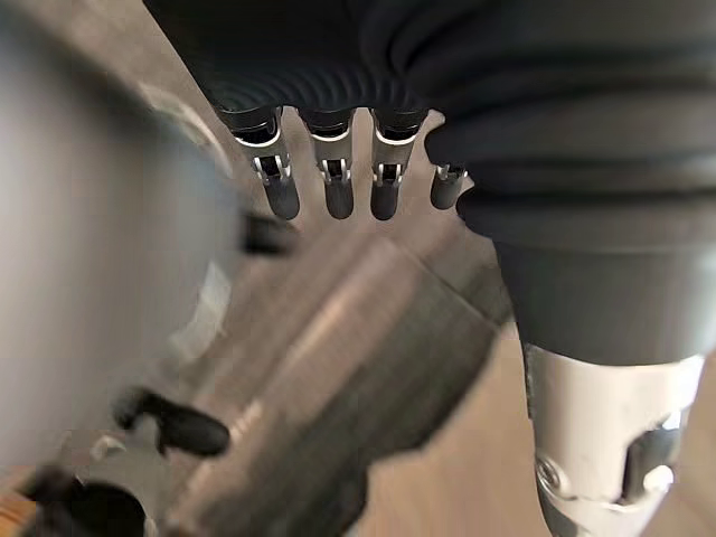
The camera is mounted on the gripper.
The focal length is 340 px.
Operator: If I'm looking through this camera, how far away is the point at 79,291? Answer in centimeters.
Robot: 17.2 cm.
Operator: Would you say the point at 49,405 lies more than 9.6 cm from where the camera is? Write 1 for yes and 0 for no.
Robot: 1
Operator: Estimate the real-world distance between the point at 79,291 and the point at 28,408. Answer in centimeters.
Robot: 5.7 cm.
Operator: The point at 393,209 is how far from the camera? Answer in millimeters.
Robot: 194 mm.
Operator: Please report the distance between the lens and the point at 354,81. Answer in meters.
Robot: 0.080 m.
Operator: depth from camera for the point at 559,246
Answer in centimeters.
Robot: 5.6 cm.
